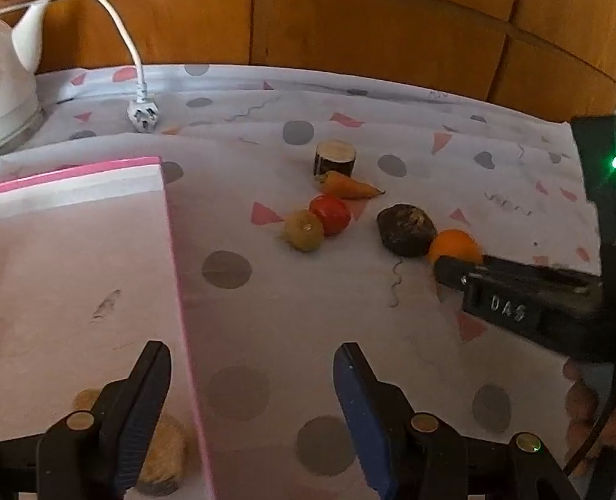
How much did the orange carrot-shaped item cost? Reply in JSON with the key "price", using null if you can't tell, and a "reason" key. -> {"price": null, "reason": "A photo can't show what the item cost."}
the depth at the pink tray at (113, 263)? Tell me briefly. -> Around 21.4 centimetres.
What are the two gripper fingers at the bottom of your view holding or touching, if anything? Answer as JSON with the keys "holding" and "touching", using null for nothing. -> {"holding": null, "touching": null}
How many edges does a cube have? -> Twelve edges
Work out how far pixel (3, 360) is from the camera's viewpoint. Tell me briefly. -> 15.0 centimetres, roughly.
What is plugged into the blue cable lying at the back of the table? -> The cable at the back of the table is white, not blue, and its plug is lying loose on the cloth.
